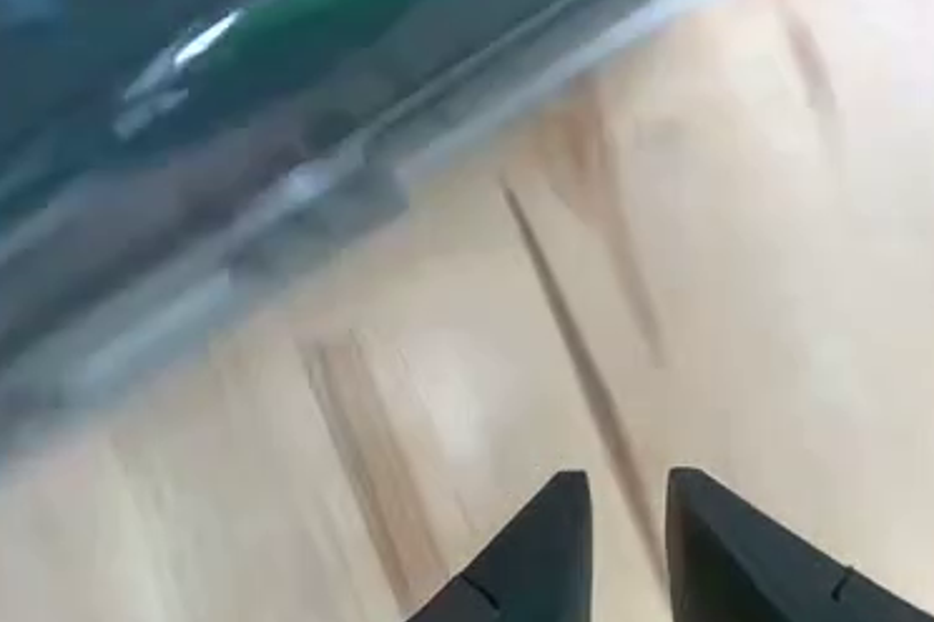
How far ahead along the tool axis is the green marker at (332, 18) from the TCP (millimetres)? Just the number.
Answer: 60
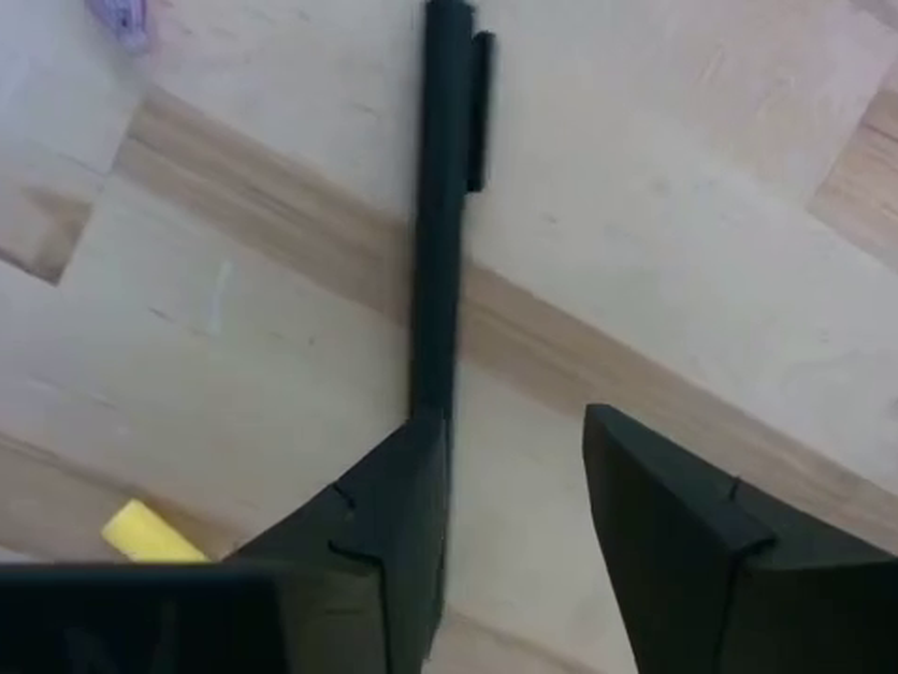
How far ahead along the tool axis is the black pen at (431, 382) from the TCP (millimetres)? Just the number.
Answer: 22
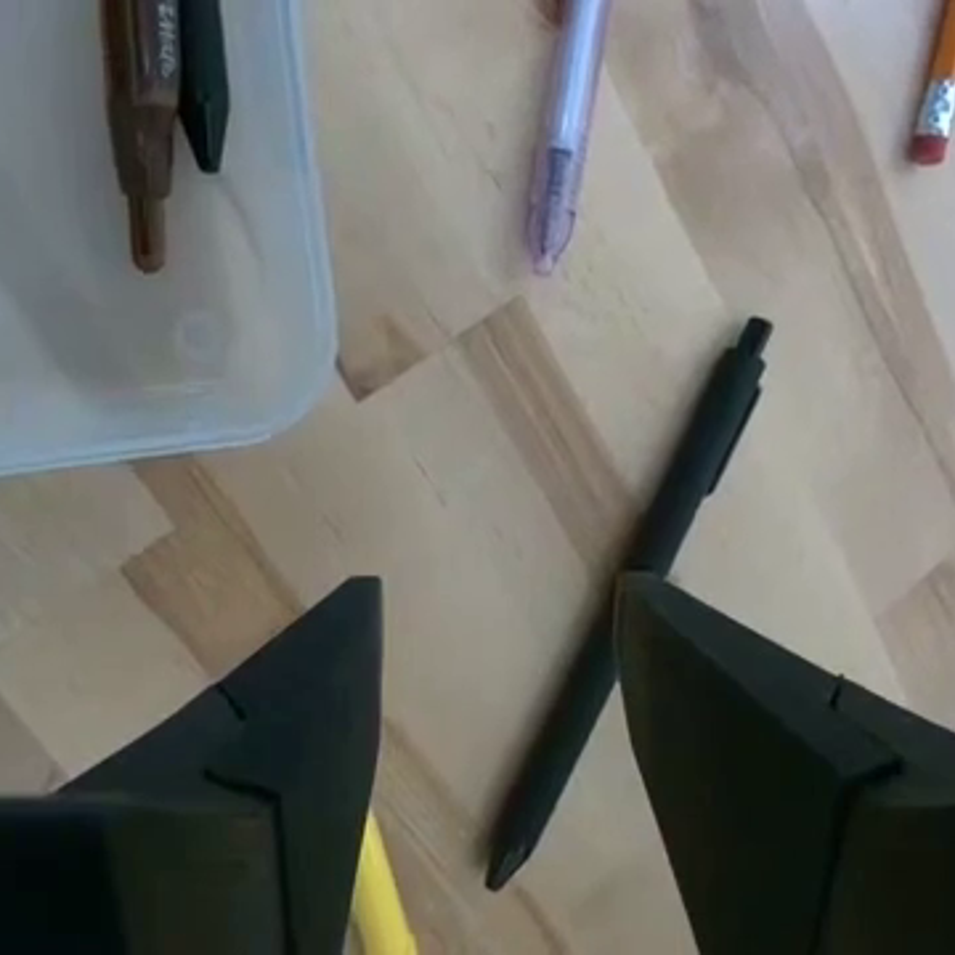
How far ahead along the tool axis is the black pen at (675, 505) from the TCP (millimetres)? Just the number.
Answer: 93
